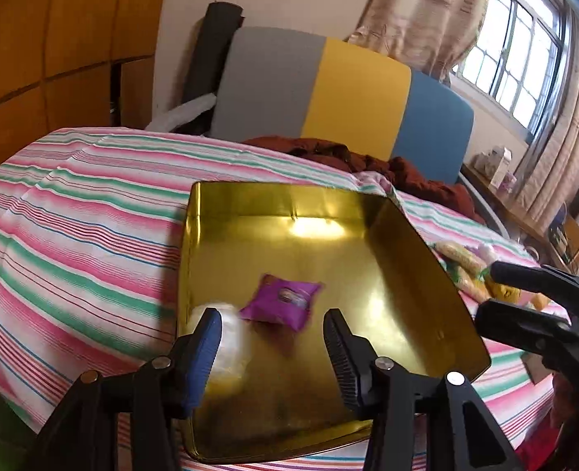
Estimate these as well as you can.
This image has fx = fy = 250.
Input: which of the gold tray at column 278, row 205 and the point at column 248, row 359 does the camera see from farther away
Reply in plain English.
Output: Depth comparison of the gold tray at column 278, row 205 and the point at column 248, row 359: the farther is the gold tray at column 278, row 205.
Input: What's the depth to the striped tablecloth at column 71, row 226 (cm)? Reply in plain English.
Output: The camera is separated from the striped tablecloth at column 71, row 226 by 23.7 centimeters.
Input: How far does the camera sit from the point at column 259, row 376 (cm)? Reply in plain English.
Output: The z-distance from the camera to the point at column 259, row 376 is 17.7 centimeters.
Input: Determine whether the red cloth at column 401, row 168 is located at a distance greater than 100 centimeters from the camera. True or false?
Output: false
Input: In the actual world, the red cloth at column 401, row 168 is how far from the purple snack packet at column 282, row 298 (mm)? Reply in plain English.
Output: The 3D distance between the red cloth at column 401, row 168 and the purple snack packet at column 282, row 298 comes to 764 millimeters.
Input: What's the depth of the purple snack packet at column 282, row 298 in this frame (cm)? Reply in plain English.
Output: The z-distance from the camera to the purple snack packet at column 282, row 298 is 20.1 centimeters.
